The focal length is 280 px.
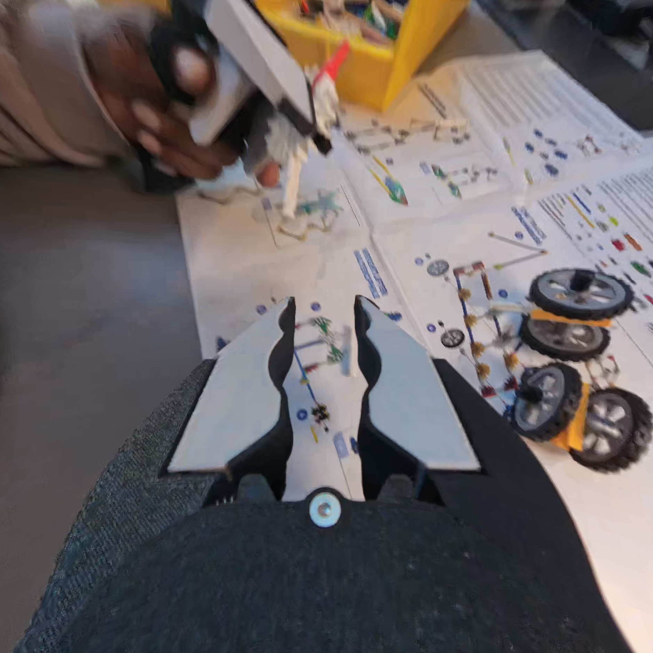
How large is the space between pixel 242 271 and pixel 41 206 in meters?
0.183

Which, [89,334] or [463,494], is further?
[89,334]

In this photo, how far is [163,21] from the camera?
132mm

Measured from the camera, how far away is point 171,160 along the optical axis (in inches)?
7.38

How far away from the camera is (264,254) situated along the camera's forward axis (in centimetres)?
21.8

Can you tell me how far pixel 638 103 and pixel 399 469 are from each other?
1.553ft

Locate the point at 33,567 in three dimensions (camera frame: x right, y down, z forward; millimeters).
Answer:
(-148, 122, 142)

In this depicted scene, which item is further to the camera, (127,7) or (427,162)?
(427,162)

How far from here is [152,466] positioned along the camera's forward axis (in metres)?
0.062

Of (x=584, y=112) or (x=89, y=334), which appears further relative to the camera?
(x=584, y=112)

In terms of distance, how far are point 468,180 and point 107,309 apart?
0.309 metres

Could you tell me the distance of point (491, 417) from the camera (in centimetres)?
7.4

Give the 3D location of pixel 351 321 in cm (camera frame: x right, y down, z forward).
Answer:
(1.7, -0.3, 19.7)

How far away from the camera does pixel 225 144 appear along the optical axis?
0.180m

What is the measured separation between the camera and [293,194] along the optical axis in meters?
0.131

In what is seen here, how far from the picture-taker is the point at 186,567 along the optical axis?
0.145ft

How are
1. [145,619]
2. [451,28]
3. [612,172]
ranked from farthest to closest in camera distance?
[451,28] → [612,172] → [145,619]

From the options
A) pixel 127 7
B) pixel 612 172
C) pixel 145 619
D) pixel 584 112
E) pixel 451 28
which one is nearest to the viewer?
pixel 145 619

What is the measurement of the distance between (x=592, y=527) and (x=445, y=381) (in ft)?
0.500

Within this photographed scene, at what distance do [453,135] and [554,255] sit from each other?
0.150 m

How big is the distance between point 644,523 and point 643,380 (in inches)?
3.34

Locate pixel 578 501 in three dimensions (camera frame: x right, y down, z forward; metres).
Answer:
(0.139, 0.096, 0.153)

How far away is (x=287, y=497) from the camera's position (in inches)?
6.10
